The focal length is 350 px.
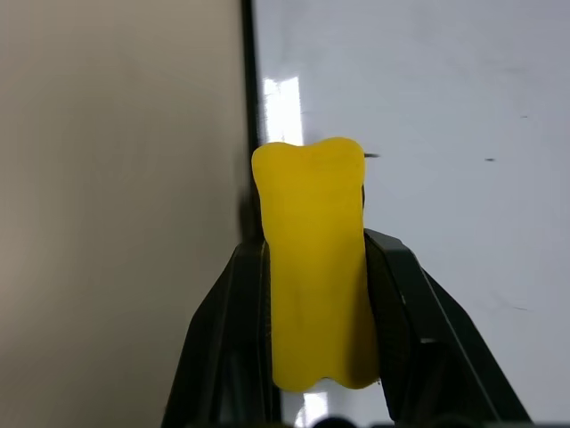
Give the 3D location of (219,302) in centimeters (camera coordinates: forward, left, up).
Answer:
(7.0, 1.2, -1.8)

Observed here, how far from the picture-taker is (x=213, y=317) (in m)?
0.067

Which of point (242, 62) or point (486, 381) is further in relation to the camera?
point (242, 62)

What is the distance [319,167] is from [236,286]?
0.040 meters

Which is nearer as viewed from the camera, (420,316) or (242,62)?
(420,316)

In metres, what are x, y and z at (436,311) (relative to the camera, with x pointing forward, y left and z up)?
(0.065, -0.029, -0.018)

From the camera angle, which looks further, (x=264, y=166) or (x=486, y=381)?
(x=264, y=166)

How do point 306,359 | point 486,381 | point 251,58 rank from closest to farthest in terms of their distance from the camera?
1. point 486,381
2. point 306,359
3. point 251,58

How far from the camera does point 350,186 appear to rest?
0.094m

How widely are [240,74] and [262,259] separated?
6.4cm

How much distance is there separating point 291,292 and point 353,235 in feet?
0.069

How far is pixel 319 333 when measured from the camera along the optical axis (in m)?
0.085

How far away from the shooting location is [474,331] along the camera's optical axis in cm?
6.4

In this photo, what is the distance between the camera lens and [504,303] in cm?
11.6

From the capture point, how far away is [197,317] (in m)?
0.068

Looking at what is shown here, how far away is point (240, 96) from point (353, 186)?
4.8cm

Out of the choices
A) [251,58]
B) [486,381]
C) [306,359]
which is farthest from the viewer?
[251,58]

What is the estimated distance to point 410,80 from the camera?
121 millimetres

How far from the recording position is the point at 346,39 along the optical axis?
118 millimetres

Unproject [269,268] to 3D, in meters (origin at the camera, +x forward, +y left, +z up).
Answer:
(0.083, 0.003, -0.013)

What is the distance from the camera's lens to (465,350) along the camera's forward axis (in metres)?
0.060

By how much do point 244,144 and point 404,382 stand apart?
7.9 centimetres
